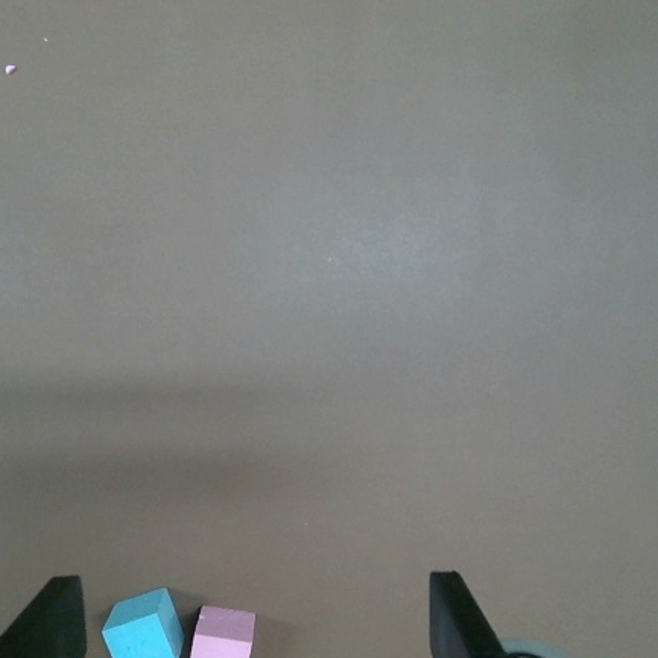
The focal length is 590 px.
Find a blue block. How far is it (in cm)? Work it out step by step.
Position in the image: (143, 629)
Edge pixels: (108, 647), (180, 623)
Span in the image = √((180 − 108)² + (647 − 623)²) = 76 px
Actual span ≈ 7.5 cm
Distance from the camera = focal length × actual span ÷ span in the image = 590 × 7.5 ÷ 76 = 58.2 cm
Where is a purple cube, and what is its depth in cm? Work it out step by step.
Position in the image: (224, 631)
Edge pixels: (193, 646), (250, 657)
Span in the image = √((250 − 193)² + (657 − 646)²) = 58 px
Actual span ≈ 5.8 cm
Distance from the camera = focal length × actual span ÷ span in the image = 590 × 5.8 ÷ 58 = 59.0 cm
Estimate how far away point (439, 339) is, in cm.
61.5
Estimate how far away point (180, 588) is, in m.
0.64
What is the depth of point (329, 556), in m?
0.64
